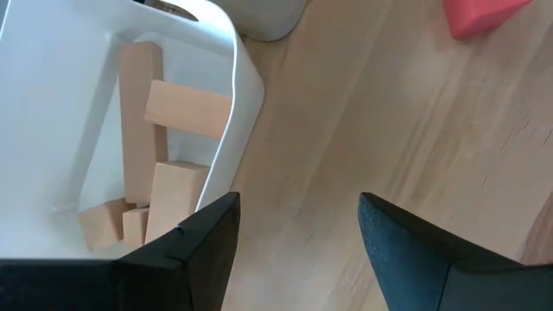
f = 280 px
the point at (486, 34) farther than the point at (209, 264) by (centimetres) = 10.6
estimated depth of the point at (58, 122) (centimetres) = 20.5
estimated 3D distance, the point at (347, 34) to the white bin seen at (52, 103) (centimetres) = 21.4
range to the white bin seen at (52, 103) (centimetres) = 19.6
